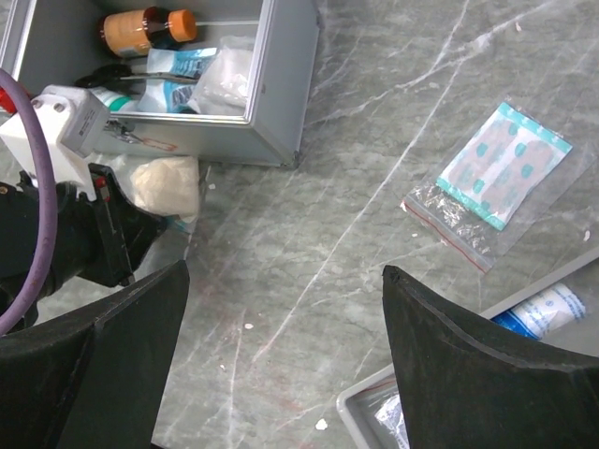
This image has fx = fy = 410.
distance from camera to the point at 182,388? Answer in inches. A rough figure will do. approximately 15 in
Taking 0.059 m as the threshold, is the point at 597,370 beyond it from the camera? no
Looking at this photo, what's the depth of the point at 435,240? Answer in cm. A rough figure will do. approximately 34 cm
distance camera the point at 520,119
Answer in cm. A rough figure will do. approximately 34 cm
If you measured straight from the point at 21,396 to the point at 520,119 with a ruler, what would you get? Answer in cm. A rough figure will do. approximately 37 cm
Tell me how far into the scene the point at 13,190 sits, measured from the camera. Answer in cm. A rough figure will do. approximately 21 cm
